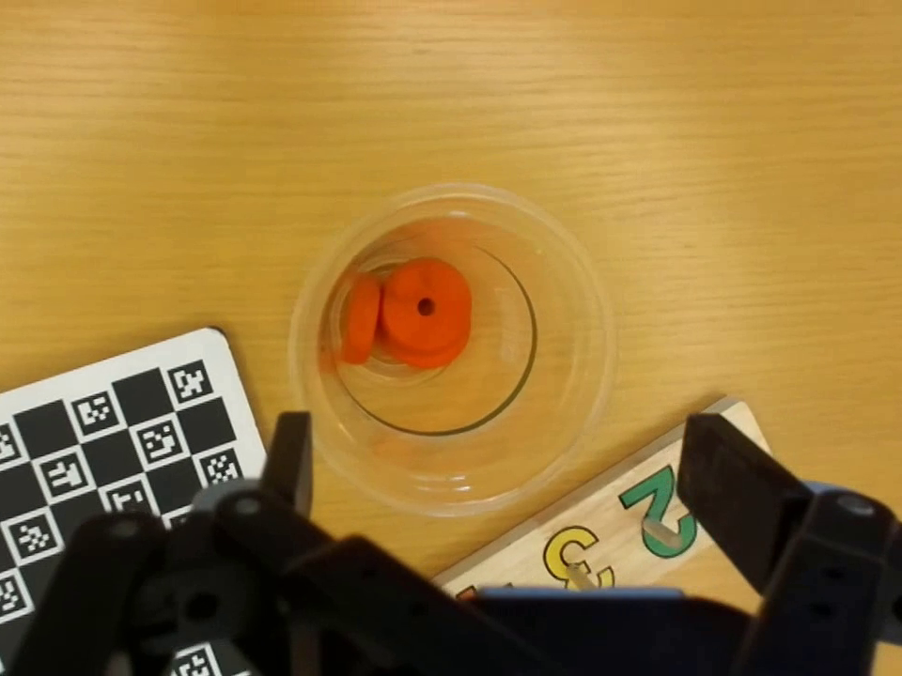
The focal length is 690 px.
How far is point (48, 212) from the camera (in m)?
0.281
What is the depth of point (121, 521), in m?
0.106
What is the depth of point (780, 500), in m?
0.124
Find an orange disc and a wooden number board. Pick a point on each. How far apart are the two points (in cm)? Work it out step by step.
Orange disc: pixel (360, 322), depth ~ 28.0 cm
Wooden number board: pixel (618, 531), depth ~ 31.2 cm
Gap in the image plane ~ 15.0 cm
Depth gap = 31.2 - 28.0 = 3.2 cm
Straight-line distance = sqrt(gap in the image plane**2 + depth gap**2) = sqrt(15.0**2 + 3.2**2) = 15.3 cm
